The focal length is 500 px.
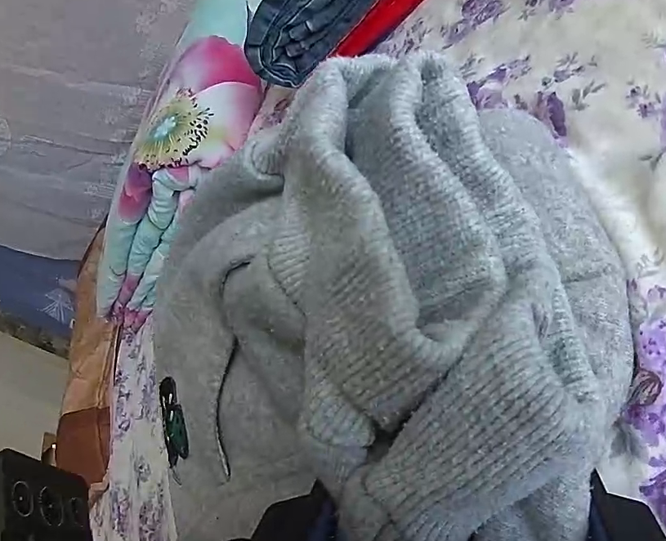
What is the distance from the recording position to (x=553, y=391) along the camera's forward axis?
2.94 inches

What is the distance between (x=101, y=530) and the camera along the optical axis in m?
0.68

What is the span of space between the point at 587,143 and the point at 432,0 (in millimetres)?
217

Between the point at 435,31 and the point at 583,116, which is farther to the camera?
the point at 435,31

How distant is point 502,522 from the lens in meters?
0.08

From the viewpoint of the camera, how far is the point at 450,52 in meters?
0.25

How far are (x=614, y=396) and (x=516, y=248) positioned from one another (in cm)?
3.9

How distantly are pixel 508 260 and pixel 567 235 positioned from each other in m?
0.03

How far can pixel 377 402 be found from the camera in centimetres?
8.7

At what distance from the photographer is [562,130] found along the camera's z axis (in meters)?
0.16

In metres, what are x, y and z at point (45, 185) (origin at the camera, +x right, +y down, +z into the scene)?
(-0.667, -0.205, 1.006)

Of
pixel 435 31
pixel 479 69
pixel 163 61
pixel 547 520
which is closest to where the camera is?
pixel 547 520

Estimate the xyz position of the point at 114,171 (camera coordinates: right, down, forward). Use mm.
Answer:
(-487, -222, 1021)

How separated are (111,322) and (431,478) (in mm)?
820

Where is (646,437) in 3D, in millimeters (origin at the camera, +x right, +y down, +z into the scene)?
(71, 38, 95)

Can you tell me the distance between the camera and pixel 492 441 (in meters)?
0.08

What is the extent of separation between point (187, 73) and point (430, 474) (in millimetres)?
548

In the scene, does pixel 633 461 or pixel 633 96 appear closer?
pixel 633 461

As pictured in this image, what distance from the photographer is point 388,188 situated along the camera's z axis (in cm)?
10.4

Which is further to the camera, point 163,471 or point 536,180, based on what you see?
point 163,471

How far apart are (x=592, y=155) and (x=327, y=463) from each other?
0.397ft

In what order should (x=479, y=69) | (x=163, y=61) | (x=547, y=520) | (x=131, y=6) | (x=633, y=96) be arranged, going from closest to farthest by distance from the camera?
(x=547, y=520) → (x=633, y=96) → (x=479, y=69) → (x=131, y=6) → (x=163, y=61)

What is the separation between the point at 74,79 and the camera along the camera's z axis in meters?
0.82
